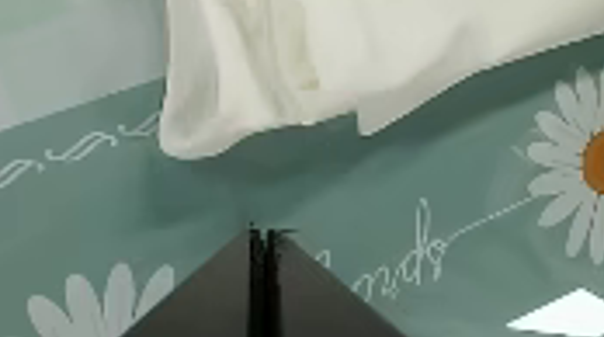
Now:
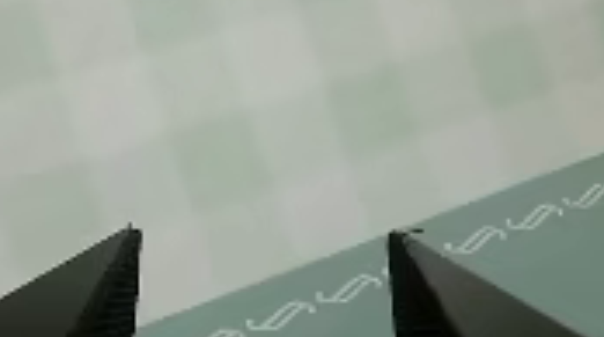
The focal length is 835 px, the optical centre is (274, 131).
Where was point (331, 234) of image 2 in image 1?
[131, 65]
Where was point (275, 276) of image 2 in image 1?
[71, 105]
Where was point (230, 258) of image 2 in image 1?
[23, 86]
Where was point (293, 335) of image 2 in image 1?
[89, 164]
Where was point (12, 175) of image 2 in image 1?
out of view
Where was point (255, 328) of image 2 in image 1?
[49, 157]
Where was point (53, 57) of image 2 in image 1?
out of view
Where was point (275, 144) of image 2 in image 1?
out of view
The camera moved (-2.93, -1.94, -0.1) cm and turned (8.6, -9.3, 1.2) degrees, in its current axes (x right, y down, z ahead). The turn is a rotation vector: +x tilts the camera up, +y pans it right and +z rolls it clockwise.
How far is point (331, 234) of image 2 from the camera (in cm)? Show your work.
Match in image 1: (131, 65)
Lens distortion: small
Corrected for the turn = (131, 65) rotated by (-8.6, 9.3, -1.2) degrees = (268, 192)
Disparity in x = 268 - 331 = -63 px
Pixels from centre = 268 - 274 = -6 px
Depth = (focal length * move right - pixels from centre * move ahead) / disparity = (835 * (-2.93) - (-6) * (-0.1)) / (-63) = (-2446.55 - 0.6) / (-63) = -2447.15 / (-63) = 38.8 cm
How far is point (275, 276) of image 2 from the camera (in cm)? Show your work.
Match in image 1: (71, 105)
Lens distortion: small
Corrected for the turn = (71, 105) rotated by (-8.6, 9.3, -1.2) degrees = (210, 233)
Disparity in x = 210 - 275 = -65 px
Pixels from centre = 210 - 274 = -64 px
Depth = (focal length * move right - pixels from centre * move ahead) / disparity = (835 * (-2.93) - (-64) * (-0.1)) / (-65) = (-2446.55 - 6.4) / (-65) = -2452.95 / (-65) = 37.7 cm
